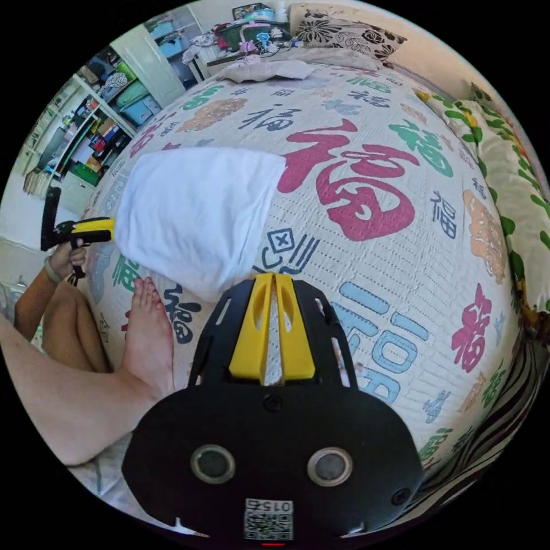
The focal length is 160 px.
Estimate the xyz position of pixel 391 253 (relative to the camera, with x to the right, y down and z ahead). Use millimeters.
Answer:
(118, -26, 139)

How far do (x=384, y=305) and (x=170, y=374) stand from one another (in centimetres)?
28.6

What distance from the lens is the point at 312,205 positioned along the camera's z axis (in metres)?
0.160

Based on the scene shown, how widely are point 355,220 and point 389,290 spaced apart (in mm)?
79

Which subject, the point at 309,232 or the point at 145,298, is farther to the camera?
the point at 145,298

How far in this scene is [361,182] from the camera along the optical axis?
0.154 meters

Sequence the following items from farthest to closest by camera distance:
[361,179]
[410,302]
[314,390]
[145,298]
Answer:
1. [145,298]
2. [361,179]
3. [410,302]
4. [314,390]

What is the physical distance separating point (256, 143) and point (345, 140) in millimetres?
129

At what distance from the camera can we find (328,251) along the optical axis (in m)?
0.151

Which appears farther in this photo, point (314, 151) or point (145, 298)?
point (145, 298)

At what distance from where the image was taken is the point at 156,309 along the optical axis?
0.197m

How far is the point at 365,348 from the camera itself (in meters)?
0.133

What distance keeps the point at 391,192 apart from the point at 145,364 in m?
0.405

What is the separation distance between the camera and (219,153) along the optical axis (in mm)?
144

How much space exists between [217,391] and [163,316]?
8.06 inches

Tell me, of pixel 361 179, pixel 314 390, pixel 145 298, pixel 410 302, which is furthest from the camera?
pixel 145 298

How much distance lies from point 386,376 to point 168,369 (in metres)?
0.277

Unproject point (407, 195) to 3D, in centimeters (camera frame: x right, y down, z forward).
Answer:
(16.2, -10.3, 14.3)

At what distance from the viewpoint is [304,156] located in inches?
6.69

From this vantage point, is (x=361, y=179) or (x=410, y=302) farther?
(x=361, y=179)

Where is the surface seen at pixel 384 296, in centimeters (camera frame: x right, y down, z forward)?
(10.6, 1.7, 13.5)

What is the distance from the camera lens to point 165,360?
0.181 metres

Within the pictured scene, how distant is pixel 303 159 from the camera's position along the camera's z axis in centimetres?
16.9
